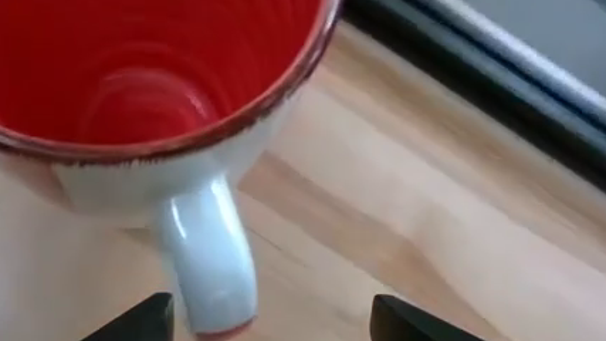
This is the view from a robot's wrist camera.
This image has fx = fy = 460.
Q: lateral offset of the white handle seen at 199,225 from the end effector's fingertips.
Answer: 0.7in to the left.
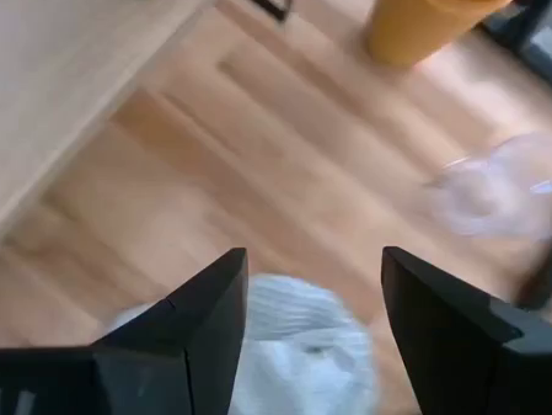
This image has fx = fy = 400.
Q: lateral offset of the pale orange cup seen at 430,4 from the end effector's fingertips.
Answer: 3.3in to the right.
